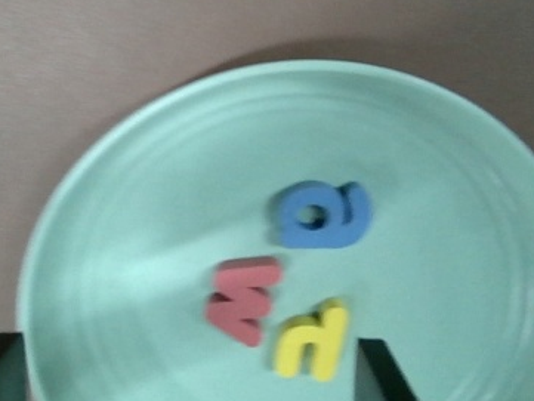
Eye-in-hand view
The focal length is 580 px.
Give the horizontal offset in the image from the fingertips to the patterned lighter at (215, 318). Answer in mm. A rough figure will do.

no patterned lighter in view

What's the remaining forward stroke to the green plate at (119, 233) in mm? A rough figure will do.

50 mm

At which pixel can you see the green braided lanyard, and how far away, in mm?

no green braided lanyard visible

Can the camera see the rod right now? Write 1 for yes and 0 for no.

0

